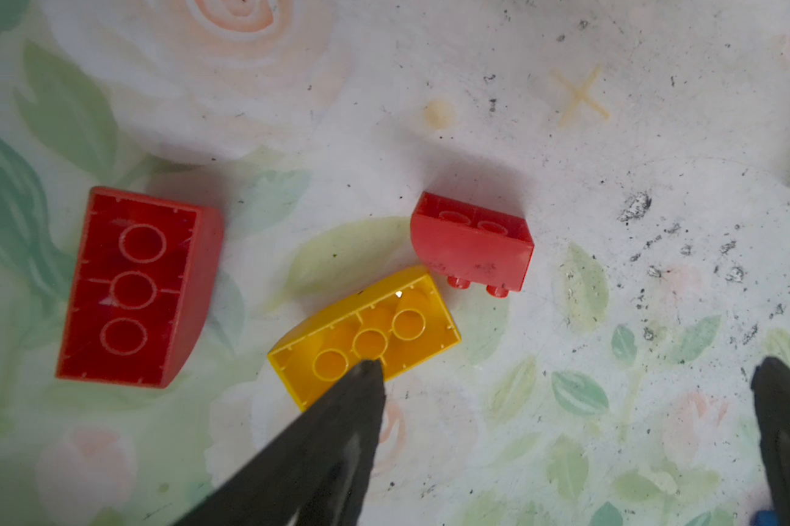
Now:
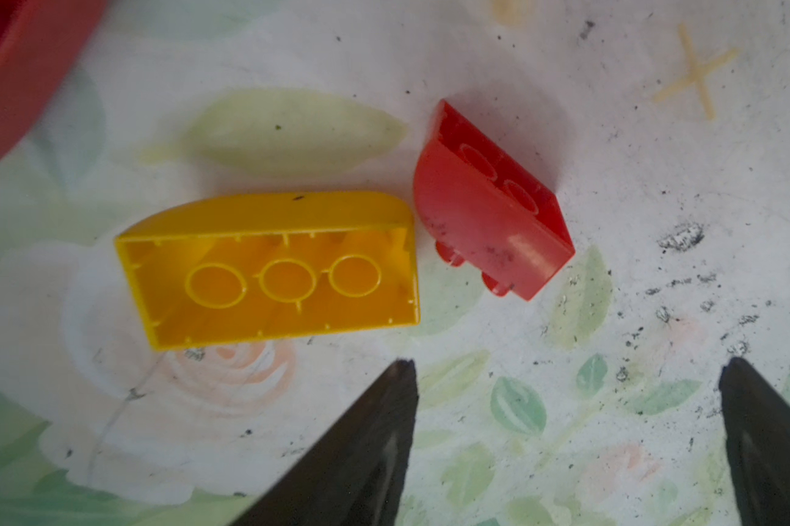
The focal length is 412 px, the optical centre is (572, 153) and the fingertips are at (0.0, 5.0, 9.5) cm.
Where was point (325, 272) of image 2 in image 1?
[391, 330]
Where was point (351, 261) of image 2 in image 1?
[403, 315]
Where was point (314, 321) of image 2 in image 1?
[395, 365]
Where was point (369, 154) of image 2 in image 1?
[393, 247]
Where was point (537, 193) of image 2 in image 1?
[509, 222]
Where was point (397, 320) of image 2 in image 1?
[446, 344]
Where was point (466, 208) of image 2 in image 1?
[450, 246]
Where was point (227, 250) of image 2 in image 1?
[330, 339]
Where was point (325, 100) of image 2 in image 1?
[355, 225]
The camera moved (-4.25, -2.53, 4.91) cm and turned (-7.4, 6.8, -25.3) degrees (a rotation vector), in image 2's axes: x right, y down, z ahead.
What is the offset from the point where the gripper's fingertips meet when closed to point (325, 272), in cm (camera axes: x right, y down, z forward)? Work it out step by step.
Match in image 1: (391, 330)
Lens distortion: small, but non-square pixels can throw off triangulation
Depth ~ 10.9 cm
Right of the camera ~ -6.5 cm
Down from the camera ~ 3.0 cm
From the fingertips = (right, down, depth) - fingertips = (-6.5, 3.0, 10.9) - (0.0, 5.0, 9.5) = (-6.5, -2.0, 1.4) cm
Between the fingers? no
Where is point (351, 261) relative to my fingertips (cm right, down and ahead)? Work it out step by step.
Match in image 1: (403, 315)
Lens distortion: small
Without the rotation = (403, 315) rotated by (7.4, -6.8, 25.3) degrees = (305, 166)
Disparity in y = 166 - 261 = -95 px
Pixels from centre = 166 - 153 = 13 px
Depth = (focal length * move down - pixels from centre * move ahead) / disparity = (412 * (-2.53) - 13 * 4.91) / (-95) = (-1042.36 - 63.83) / (-95) = -1106.19 / (-95) = 11.6 cm
Right of the camera ~ -6.2 cm
Down from the camera ~ 2.8 cm
From the fingertips = (right, down, depth) - fingertips = (-6.2, 2.8, 11.6) - (0.0, 5.0, 9.5) = (-6.2, -2.2, 2.1) cm
Between the fingers? no
